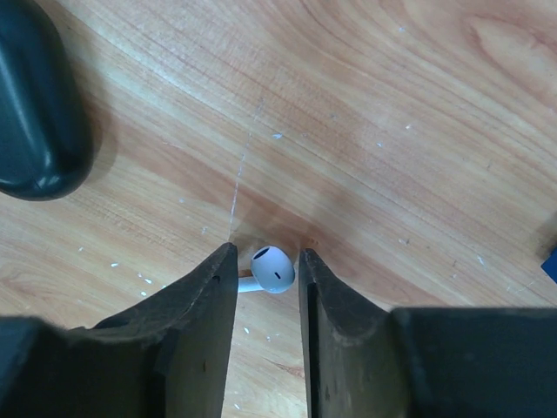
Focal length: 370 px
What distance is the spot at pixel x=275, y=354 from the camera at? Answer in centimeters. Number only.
17.7
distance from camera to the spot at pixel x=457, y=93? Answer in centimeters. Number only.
11.9
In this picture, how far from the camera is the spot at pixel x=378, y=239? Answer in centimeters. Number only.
14.5
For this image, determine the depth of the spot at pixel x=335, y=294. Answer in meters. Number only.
0.092
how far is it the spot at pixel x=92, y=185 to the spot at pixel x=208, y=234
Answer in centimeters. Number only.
4.8
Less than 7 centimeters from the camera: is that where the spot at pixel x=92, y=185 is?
No
